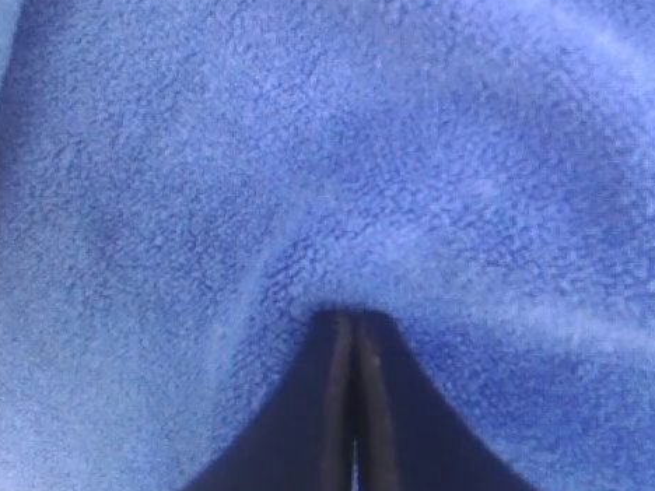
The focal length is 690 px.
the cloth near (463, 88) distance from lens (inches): 4.0
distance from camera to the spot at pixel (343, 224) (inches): 4.3
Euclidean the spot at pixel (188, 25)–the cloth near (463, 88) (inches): 1.8
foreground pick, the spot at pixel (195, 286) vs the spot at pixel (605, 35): spot at pixel (605, 35)
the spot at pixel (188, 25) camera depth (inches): 4.4
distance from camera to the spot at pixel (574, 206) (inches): 4.0
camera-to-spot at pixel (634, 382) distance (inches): 4.0
